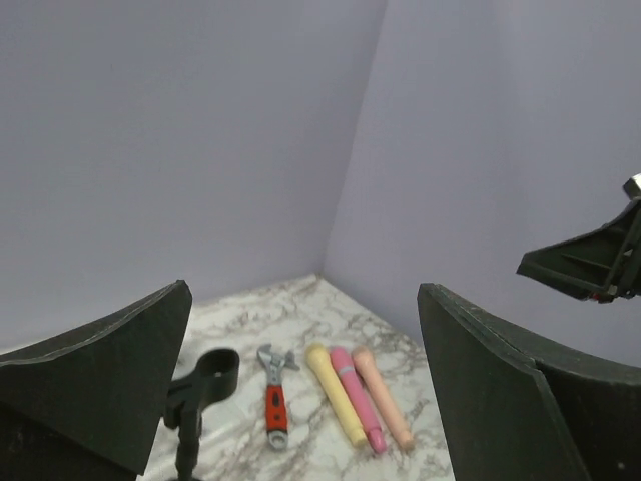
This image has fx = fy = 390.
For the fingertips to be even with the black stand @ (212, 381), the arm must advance 2.7 inches.
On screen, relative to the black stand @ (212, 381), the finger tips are higher.
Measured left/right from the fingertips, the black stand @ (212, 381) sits 4.2 inches left.
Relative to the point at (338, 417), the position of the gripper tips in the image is higher.
